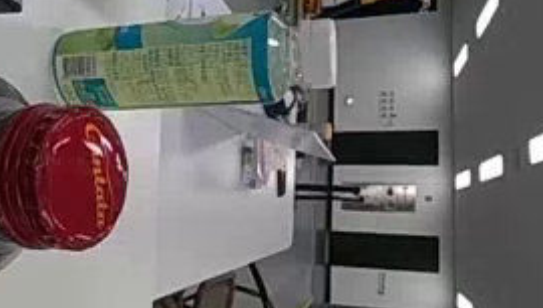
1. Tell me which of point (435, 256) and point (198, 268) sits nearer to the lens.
point (198, 268)
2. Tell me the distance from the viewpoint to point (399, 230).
823 cm
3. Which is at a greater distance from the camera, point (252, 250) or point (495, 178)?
point (495, 178)
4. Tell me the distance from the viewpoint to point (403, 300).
801 cm
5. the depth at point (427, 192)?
821 cm
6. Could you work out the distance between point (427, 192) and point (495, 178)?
240 cm
